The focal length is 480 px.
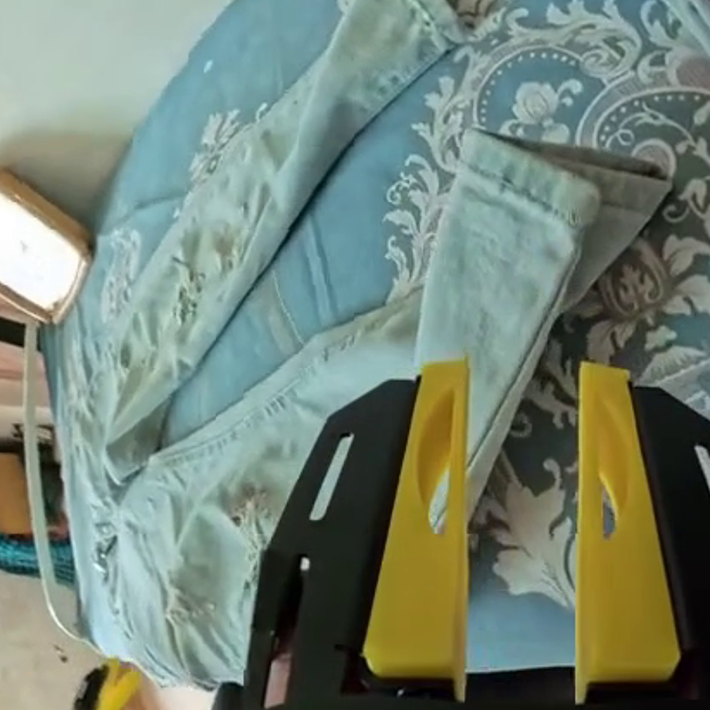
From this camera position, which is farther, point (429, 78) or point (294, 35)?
point (294, 35)

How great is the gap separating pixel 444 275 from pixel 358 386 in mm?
134

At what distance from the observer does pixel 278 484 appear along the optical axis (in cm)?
41.8

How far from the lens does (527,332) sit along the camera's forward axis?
0.659ft

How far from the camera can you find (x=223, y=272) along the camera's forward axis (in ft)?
1.791

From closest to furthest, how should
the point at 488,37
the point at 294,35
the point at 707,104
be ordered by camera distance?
1. the point at 707,104
2. the point at 488,37
3. the point at 294,35

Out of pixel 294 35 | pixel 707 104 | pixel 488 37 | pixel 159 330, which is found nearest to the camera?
pixel 707 104

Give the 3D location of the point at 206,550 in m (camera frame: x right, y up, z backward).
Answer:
(-0.171, -0.202, -0.505)

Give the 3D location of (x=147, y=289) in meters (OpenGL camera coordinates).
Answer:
(-0.313, 0.097, -0.717)

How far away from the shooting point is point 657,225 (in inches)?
8.26

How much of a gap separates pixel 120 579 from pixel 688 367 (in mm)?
889

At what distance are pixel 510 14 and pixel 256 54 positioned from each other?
1.358ft

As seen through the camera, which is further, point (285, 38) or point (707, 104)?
point (285, 38)

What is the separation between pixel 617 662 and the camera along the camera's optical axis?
0.050 meters

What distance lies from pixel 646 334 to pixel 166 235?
0.674 m

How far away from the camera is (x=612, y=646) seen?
5.2cm

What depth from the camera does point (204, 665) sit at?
537 mm

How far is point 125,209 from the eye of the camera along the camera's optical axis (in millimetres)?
918

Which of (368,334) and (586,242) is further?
(368,334)

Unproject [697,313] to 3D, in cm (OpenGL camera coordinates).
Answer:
(15.9, 2.3, -18.9)

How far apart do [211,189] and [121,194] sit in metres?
0.477

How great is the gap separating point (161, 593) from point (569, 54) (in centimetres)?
75.7

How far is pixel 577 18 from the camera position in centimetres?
26.1
